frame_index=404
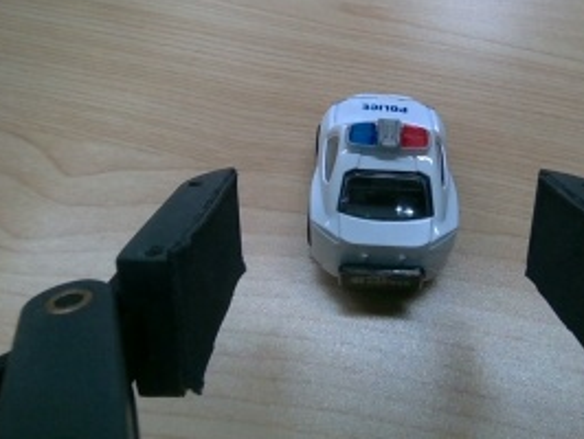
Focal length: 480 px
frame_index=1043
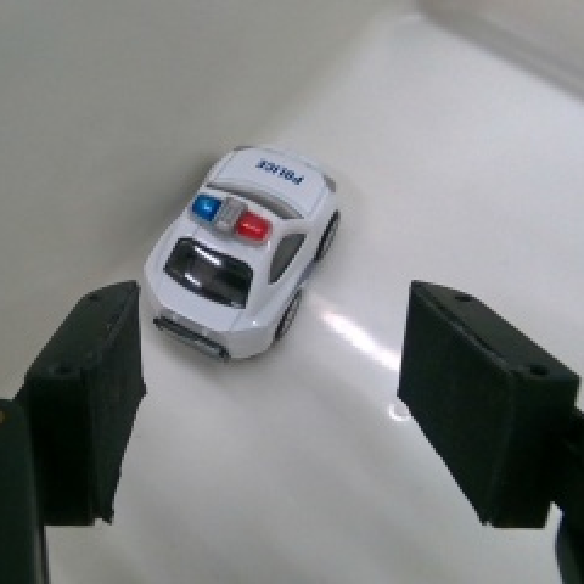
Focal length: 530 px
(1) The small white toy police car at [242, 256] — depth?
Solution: 13.1 centimeters
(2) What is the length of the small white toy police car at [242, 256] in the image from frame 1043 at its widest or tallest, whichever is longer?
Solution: 6.4 centimeters
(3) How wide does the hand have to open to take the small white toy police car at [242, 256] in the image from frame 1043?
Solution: 3.7 centimeters
